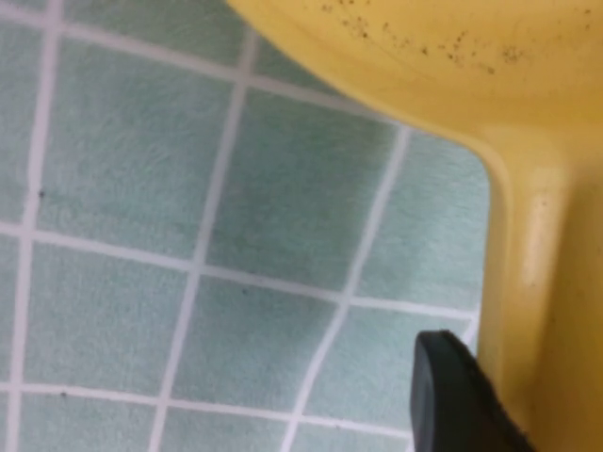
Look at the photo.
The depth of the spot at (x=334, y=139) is 0.133 m.
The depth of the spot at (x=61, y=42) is 0.117 m.
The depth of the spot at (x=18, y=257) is 0.138 m.
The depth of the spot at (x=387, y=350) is 0.163 m.
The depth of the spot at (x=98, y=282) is 0.143 m.
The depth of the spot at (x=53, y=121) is 0.124 m.
